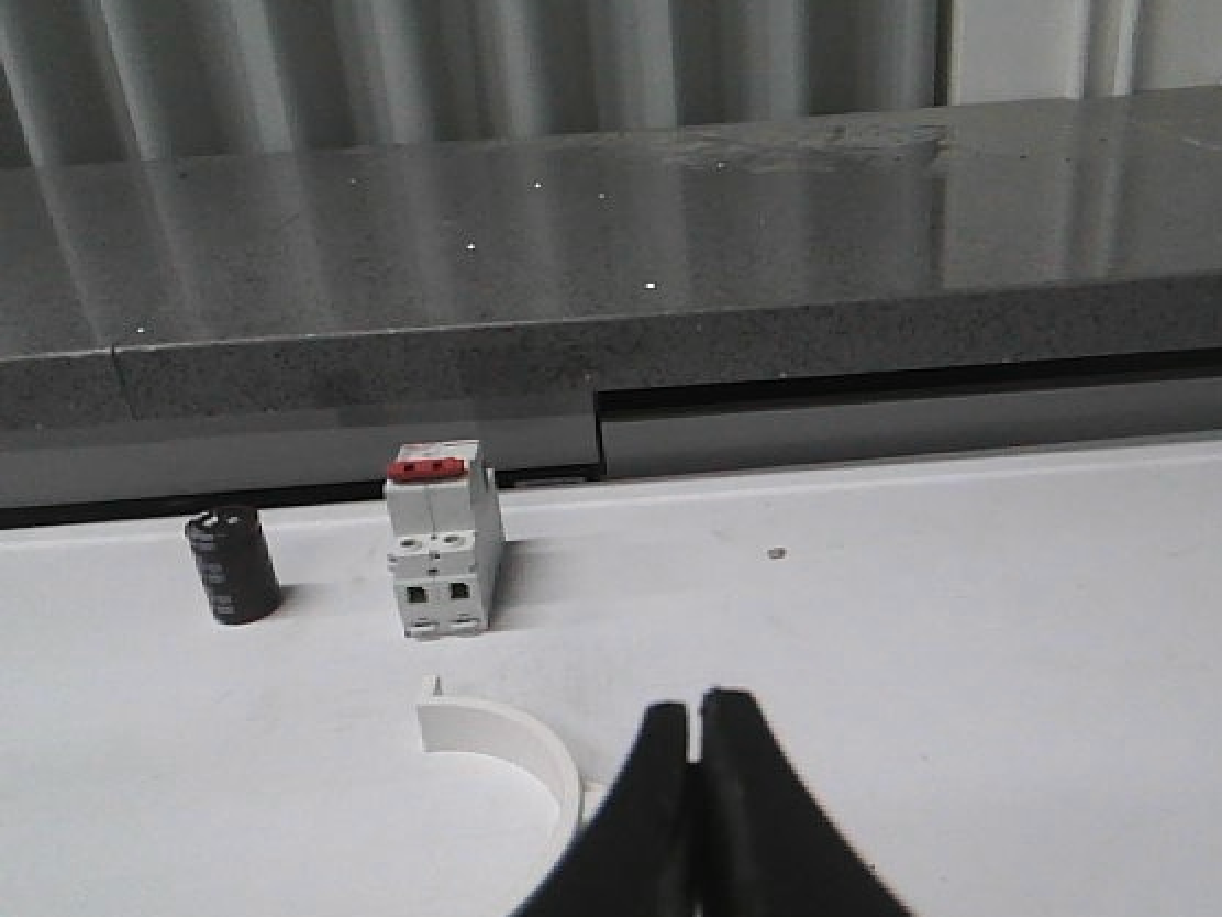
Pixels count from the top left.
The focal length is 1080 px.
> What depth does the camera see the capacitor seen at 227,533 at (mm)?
472 millimetres
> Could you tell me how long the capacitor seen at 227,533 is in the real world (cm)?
5.2 centimetres
